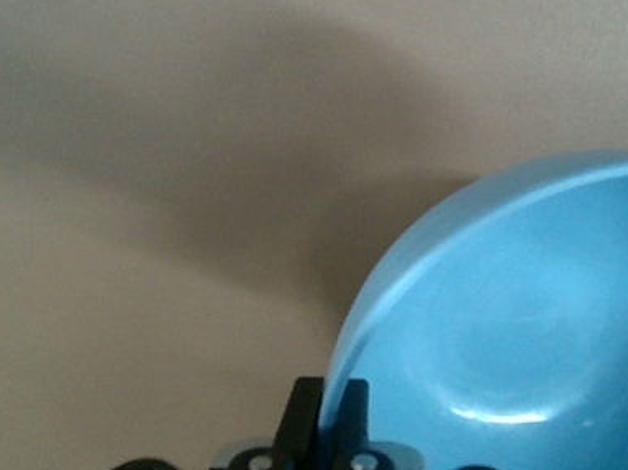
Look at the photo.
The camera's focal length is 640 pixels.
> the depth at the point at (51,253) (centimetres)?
The camera is separated from the point at (51,253) by 33.2 cm.
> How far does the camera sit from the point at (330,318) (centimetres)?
The camera is separated from the point at (330,318) by 33.7 cm.
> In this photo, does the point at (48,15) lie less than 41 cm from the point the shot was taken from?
yes
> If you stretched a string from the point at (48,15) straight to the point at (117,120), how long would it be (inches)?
Measured point to point, the point at (48,15) and the point at (117,120) are 2.1 in apart.
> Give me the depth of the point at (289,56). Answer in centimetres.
In this image, the depth of the point at (289,56) is roughly 28.1 cm.
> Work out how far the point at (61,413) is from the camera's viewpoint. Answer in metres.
The range from the camera to the point at (61,413) is 0.375 m.
